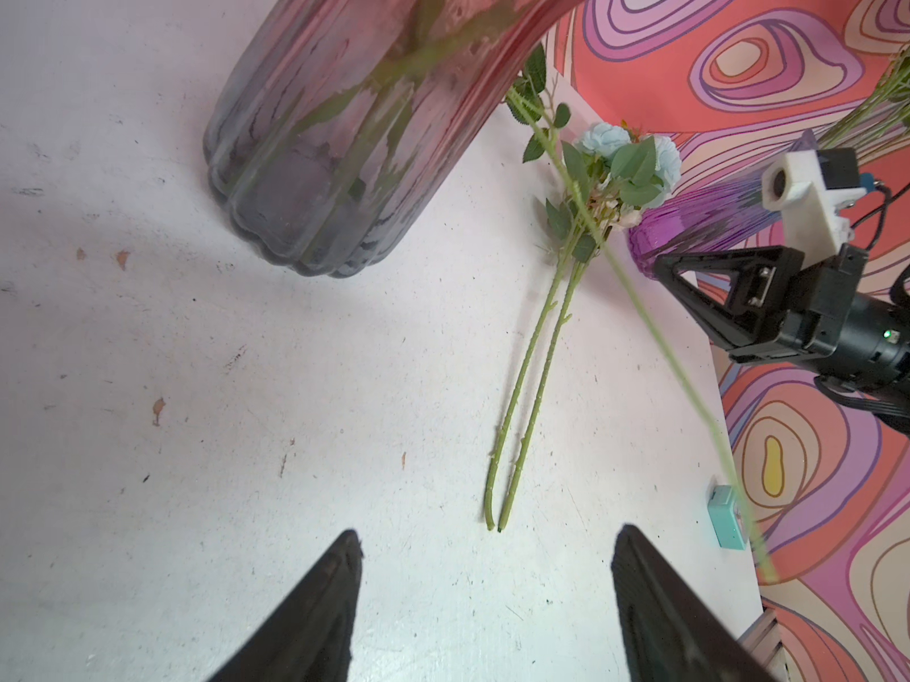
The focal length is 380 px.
**The pink vase near column 365, row 88 — how much sideways and how much up or down to line up? I need it in cm.**
left: 3.9 centimeters / up: 10.0 centimeters

**What is the remaining forward travel for the fingers to reach the pink vase near column 365, row 88? I need it in cm.**
9.1 centimeters

